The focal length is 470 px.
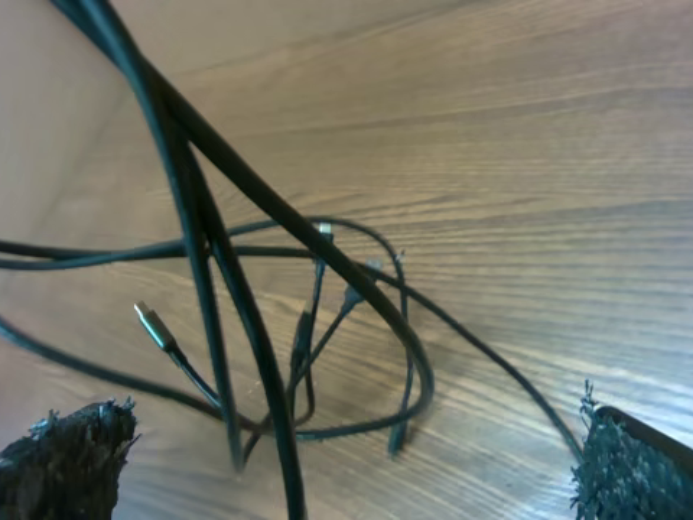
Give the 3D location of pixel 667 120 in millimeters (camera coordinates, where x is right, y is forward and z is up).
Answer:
(232, 328, 101)

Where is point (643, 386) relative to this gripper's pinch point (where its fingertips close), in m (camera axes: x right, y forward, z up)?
(0.170, 0.170, -0.039)

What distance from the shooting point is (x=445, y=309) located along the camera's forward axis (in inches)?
14.13

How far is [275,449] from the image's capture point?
386 mm

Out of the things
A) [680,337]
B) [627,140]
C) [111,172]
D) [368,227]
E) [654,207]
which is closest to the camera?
[680,337]

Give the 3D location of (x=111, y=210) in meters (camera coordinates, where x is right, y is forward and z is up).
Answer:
(-0.381, 0.772, 0.081)

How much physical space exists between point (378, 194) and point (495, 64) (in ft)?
0.557

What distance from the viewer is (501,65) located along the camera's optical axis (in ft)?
1.453

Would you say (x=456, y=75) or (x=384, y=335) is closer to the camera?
(x=384, y=335)

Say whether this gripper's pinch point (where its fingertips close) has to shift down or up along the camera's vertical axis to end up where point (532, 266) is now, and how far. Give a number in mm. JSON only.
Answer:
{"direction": "up", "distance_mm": 30}

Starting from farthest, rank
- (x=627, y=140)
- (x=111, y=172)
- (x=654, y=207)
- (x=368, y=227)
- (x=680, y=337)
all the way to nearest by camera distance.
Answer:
(x=111, y=172), (x=368, y=227), (x=627, y=140), (x=654, y=207), (x=680, y=337)

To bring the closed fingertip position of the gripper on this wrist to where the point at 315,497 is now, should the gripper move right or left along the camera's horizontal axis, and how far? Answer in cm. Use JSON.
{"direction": "left", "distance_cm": 2.6}

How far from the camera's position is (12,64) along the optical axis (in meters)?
0.853

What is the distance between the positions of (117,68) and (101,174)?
27.6cm

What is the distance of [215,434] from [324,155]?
1.013 ft

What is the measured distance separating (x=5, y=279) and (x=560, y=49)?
0.977 metres

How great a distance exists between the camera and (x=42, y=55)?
34.88 inches

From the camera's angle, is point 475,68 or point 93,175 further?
point 93,175

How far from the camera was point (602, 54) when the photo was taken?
38.5 centimetres

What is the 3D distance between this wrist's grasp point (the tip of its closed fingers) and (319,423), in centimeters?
29.6

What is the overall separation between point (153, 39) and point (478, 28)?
0.610 m

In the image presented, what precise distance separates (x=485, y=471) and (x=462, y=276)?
140 millimetres

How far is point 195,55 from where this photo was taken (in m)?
0.823

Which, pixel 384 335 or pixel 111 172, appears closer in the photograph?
pixel 384 335

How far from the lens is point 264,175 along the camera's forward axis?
57.6 cm

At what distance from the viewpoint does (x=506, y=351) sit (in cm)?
31.8

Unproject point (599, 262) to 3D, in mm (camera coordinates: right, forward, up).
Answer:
(172, 310, -1)
